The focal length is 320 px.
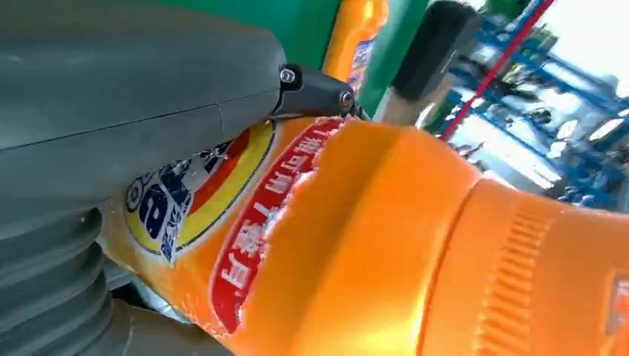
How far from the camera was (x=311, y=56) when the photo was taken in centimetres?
47.1

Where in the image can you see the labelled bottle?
(371, 245)

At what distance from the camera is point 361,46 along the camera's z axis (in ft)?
1.474

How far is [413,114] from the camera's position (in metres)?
0.878

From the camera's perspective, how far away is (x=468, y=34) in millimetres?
700

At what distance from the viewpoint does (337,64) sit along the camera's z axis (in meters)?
0.447
